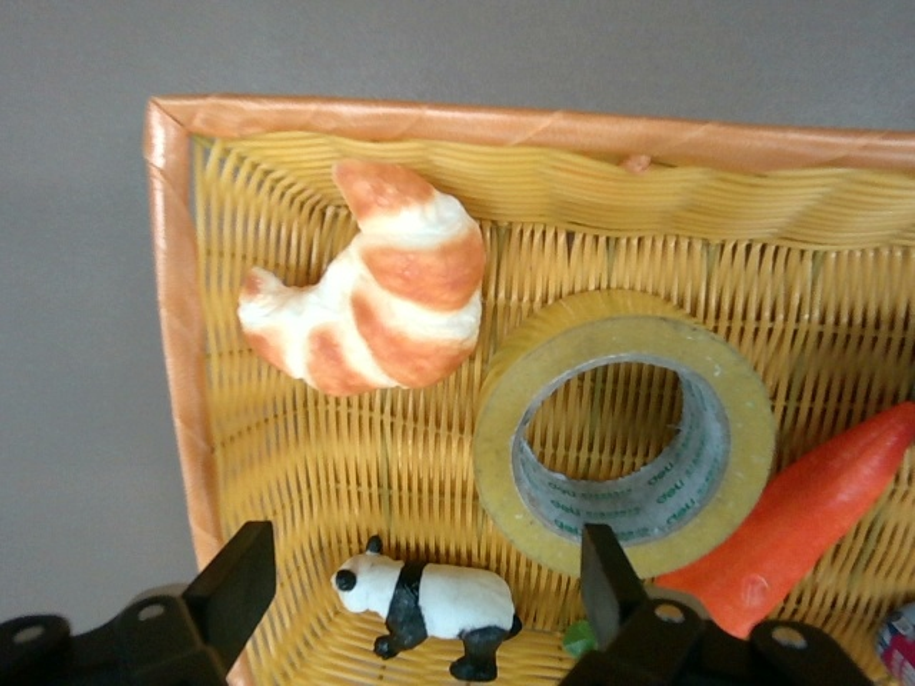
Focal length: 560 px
What is the camera-relative position of the tape, in cm, with the axes x right, y down, z forward?
[1.2, 3.7, 21.3]
Relative to the gripper's fingertips, what are the x, y and z of the panda? Camera axes x right, y down, z forward; units cm.
[-0.5, 5.6, 9.5]
